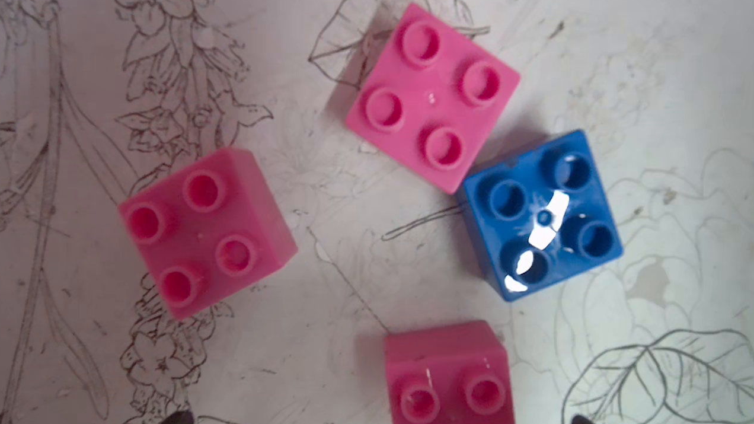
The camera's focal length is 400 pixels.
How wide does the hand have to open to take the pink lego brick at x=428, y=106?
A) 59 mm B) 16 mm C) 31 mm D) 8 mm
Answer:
C
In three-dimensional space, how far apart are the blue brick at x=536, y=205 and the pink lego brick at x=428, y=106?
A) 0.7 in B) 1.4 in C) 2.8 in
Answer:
B
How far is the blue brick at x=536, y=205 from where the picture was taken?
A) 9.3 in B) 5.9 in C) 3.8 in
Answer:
C
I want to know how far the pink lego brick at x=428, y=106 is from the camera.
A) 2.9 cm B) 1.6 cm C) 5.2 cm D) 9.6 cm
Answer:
D
